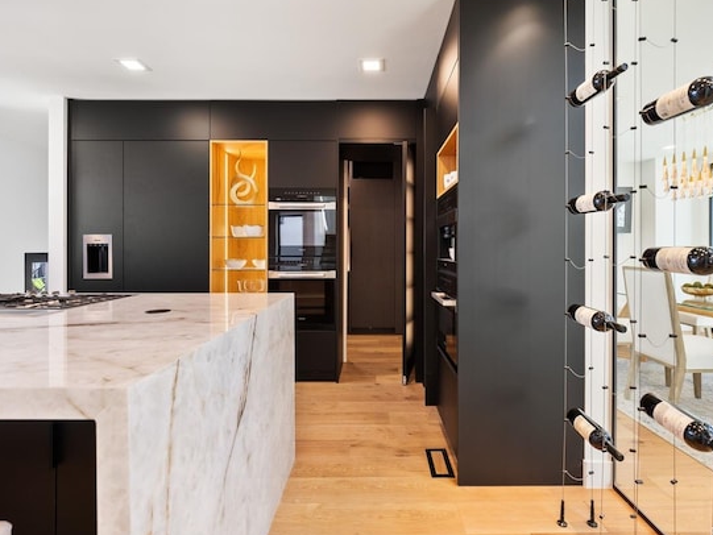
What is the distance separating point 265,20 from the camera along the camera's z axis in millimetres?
2519

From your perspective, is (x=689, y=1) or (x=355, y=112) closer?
(x=689, y=1)

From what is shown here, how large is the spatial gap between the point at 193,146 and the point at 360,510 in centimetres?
326

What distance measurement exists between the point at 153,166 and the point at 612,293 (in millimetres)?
3713

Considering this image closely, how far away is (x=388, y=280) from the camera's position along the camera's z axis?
588cm

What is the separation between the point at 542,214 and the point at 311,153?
2326mm

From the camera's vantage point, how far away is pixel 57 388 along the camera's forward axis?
26.6 inches

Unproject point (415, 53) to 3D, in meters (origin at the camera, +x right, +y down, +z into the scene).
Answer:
(0.40, -1.45, 2.85)

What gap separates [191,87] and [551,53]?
2.81 metres

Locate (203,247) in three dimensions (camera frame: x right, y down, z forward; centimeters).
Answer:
(-137, -19, 390)

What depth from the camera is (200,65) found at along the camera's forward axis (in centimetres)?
315

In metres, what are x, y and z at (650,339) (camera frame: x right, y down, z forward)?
(1.21, 0.30, 1.71)

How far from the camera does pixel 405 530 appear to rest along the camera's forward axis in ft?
5.87

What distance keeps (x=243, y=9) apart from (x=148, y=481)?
2491 millimetres

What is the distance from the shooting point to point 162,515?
0.78 meters

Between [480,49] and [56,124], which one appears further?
[56,124]

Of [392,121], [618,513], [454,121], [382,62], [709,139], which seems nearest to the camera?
[709,139]

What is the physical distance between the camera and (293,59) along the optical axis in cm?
301

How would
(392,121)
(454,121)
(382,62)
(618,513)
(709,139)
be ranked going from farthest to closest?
1. (392,121)
2. (382,62)
3. (454,121)
4. (618,513)
5. (709,139)

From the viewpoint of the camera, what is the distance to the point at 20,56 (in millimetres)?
3082

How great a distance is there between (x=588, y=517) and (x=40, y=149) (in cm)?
696

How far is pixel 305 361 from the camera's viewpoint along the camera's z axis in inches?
152

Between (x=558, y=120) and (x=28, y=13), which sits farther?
(x=28, y=13)
